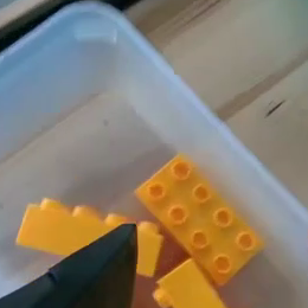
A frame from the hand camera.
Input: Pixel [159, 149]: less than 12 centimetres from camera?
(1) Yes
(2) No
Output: (2)
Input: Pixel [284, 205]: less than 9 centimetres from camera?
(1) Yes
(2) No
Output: (2)
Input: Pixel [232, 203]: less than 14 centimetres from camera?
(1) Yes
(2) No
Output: (2)
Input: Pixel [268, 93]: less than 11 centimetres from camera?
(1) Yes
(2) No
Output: (2)
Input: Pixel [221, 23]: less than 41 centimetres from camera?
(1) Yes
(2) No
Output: (1)
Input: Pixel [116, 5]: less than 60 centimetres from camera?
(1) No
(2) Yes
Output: (2)
